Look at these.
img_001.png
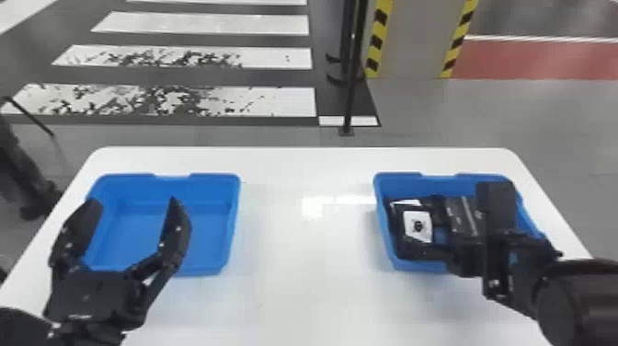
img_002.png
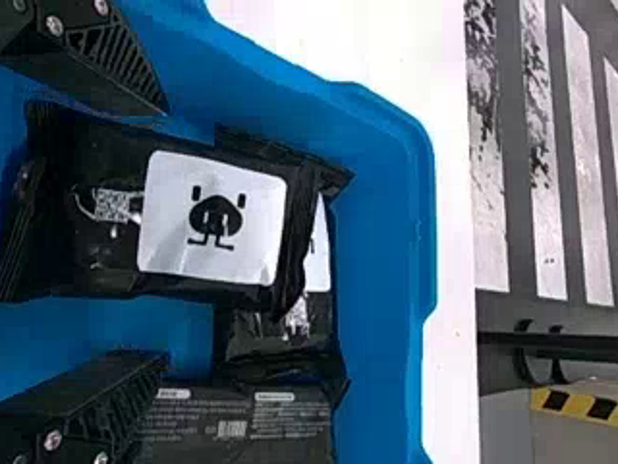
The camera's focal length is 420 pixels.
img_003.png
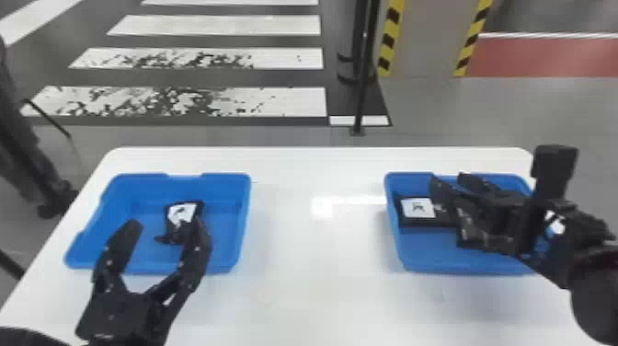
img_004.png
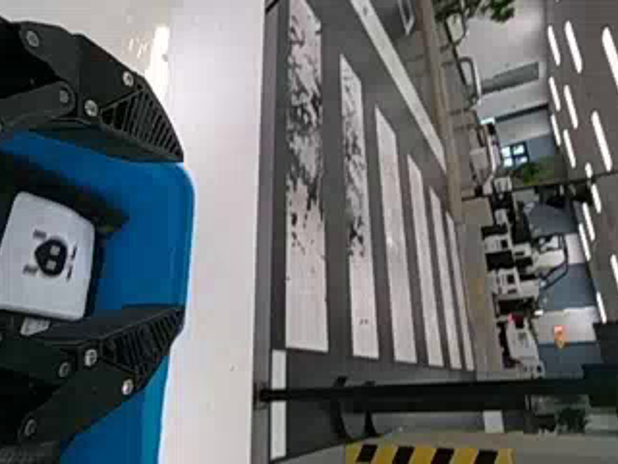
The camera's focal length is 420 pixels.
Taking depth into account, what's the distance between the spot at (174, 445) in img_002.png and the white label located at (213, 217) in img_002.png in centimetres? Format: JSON {"estimate_cm": 10.0}
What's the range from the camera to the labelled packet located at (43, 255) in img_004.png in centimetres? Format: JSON {"estimate_cm": 26.1}
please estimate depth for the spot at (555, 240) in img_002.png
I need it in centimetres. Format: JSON {"estimate_cm": 242.0}
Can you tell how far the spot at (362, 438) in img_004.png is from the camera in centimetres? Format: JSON {"estimate_cm": 223.5}
